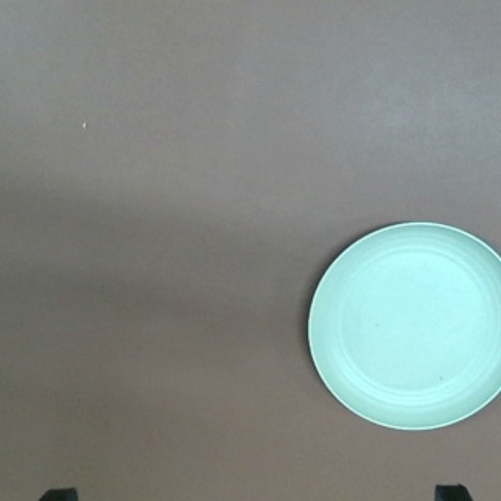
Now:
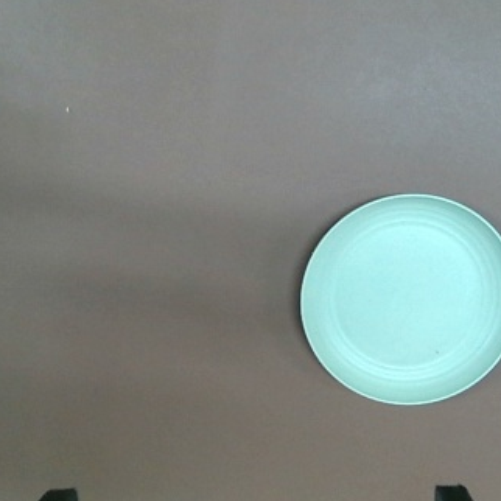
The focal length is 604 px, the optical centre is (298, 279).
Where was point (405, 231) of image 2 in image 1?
[413, 257]
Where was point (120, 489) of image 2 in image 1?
out of view
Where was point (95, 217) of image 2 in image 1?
[107, 232]
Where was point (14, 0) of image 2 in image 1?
[37, 16]
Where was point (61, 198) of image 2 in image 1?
[73, 212]
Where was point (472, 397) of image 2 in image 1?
[473, 424]
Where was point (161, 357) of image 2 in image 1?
[165, 373]
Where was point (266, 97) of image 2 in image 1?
[282, 121]
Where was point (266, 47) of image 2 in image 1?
[284, 73]
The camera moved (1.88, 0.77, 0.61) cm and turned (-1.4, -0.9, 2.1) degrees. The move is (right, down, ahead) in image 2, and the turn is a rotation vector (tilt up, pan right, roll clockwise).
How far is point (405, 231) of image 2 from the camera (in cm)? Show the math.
In image 1: (413, 257)
Lens distortion: small
Corrected for the turn = (413, 257) rotated by (1.4, 0.9, -2.1) degrees = (422, 238)
Parallax in x = 422 - 405 = 17 px
Pixels from centre = 422 - 298 = 124 px
Depth = (focal length * move right - pixels from centre * move ahead) / parallax = (604 * 1.88 - 124 * 0.61) / 17 = (1135.52 - 75.64) / 17 = 1059.88 / 17 = 62.3 cm
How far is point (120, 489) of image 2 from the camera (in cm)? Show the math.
In image 1: out of view, so can't triangulate
Depth by eye ≈ 71.3 cm
